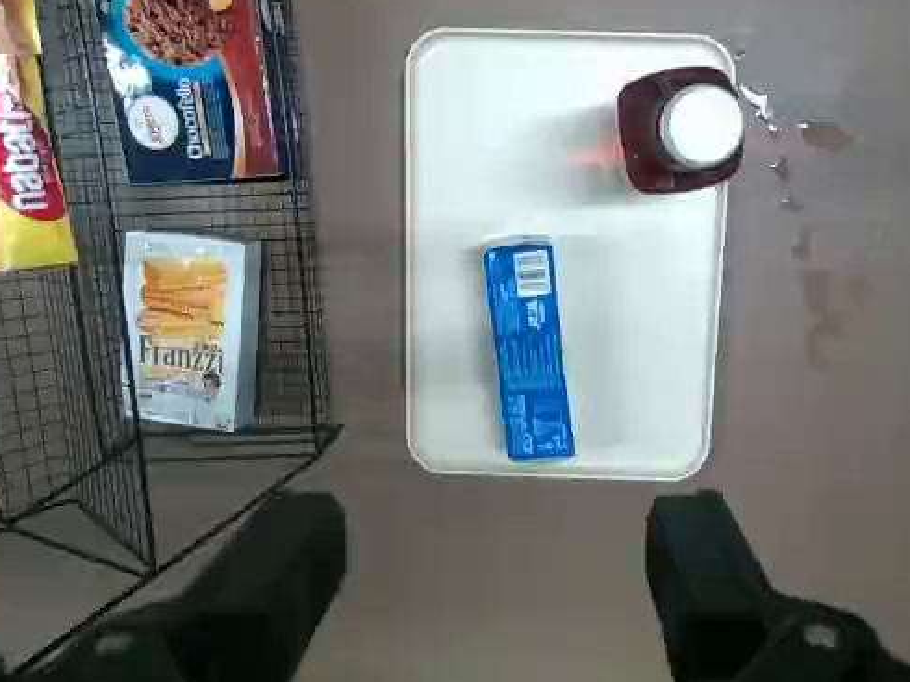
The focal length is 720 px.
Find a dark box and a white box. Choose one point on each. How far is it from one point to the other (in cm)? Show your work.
Dark box: pixel (191, 75), depth ≈ 52.9 cm
White box: pixel (195, 328), depth ≈ 57.4 cm
Difference in the image plane ≈ 19.2 cm
Depth difference = 57.4 − 52.9 = 4.5 cm
Straight-line distance = √(difference in the image plane² + depth difference²) = √(19.2² + 4.5²) = 19.7 cm
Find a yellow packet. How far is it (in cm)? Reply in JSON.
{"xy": [0, 91], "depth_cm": 37.9}
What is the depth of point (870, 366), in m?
0.624
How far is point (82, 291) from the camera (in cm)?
61.9
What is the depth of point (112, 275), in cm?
61.4
